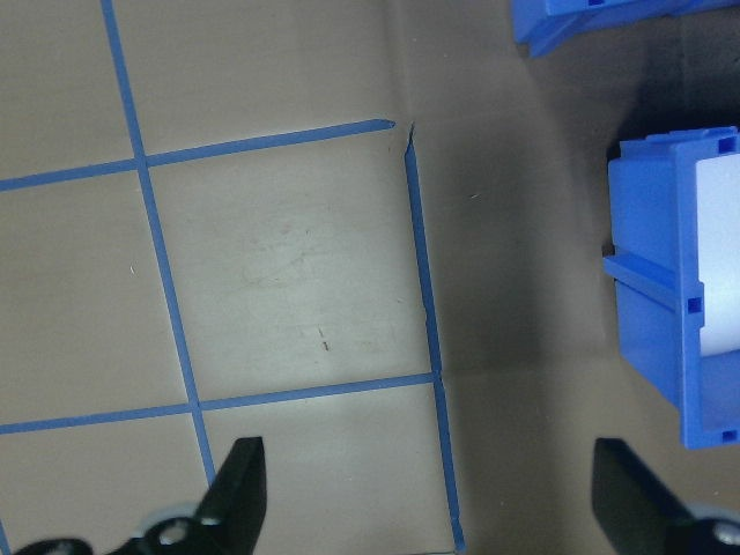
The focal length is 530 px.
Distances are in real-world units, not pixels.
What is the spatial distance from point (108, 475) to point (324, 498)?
22.2 cm

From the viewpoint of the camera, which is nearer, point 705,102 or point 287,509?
point 705,102

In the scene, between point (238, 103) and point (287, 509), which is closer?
point (238, 103)

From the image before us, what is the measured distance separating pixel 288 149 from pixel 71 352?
29.1cm

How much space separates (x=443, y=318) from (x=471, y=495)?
0.602 feet

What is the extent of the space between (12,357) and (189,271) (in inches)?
8.03

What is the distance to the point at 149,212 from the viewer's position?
49.0 cm

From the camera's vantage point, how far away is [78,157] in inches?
19.05

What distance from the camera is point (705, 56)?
1.450ft

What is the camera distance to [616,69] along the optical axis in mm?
448

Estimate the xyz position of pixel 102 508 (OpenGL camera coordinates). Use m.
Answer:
(-0.282, -0.238, -0.553)

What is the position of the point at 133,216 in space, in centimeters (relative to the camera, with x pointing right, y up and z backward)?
(-22.2, 5.6, -49.2)

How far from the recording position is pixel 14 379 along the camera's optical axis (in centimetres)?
52.9

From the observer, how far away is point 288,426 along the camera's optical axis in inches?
20.64

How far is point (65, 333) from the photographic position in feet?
1.696

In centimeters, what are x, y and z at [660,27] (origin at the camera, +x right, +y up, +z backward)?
(23.6, 20.7, -44.0)

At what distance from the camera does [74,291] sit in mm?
508

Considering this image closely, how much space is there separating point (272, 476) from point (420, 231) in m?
0.286

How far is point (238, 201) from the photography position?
48.5cm

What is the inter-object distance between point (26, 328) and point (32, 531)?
0.735ft
